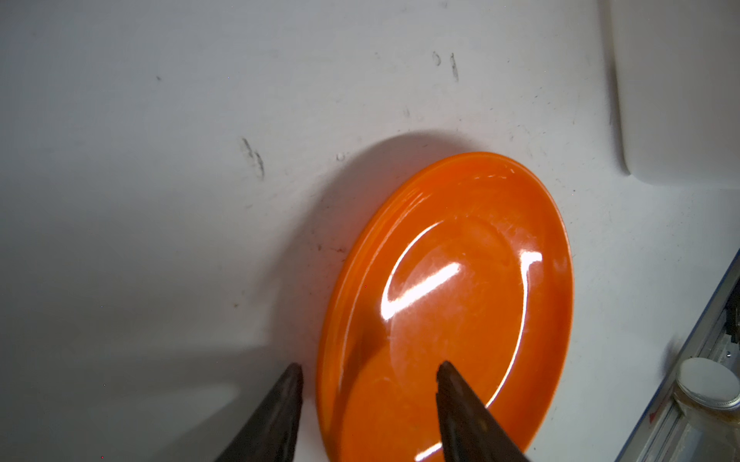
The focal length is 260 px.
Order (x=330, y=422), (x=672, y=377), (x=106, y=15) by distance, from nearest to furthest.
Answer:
(x=106, y=15), (x=330, y=422), (x=672, y=377)

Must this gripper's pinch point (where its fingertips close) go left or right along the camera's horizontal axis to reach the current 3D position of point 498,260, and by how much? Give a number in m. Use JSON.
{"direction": "right", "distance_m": 0.067}

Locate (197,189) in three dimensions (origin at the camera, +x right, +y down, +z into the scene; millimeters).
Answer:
(-50, -10, 77)

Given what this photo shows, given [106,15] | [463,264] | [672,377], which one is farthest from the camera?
[672,377]

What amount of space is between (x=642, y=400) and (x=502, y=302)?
27.6cm

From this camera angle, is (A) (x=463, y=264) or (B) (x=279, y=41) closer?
(B) (x=279, y=41)

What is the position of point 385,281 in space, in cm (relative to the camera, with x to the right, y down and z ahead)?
(0.7, 2.1, 10.2)

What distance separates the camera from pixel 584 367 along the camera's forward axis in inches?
7.85

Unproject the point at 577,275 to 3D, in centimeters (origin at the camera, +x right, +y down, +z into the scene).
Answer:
(14.7, 3.3, 18.2)

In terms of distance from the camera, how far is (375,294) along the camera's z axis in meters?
0.100

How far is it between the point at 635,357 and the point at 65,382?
0.388 meters

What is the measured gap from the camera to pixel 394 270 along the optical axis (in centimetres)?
10.4

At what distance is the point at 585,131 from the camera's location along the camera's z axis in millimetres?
171

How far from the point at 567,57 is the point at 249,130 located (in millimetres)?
185

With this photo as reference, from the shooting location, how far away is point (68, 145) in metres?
0.064

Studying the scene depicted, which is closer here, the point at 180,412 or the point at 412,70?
the point at 180,412

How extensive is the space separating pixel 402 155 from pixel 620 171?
20.2 cm

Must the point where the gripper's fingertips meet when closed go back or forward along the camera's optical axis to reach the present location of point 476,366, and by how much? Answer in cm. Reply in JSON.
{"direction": "forward", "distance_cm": 3.9}

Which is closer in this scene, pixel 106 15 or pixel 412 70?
pixel 106 15

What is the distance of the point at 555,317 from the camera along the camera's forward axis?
15.1 cm

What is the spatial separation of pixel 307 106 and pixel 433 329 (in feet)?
0.328

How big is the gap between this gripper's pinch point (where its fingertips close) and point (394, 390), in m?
0.024

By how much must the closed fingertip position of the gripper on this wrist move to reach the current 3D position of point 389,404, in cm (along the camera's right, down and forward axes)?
(1.0, 1.9, 1.4)

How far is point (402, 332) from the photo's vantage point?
4.31 inches

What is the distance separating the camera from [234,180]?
8.1cm

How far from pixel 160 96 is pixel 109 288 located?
0.051 metres

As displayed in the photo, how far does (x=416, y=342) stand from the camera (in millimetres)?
113
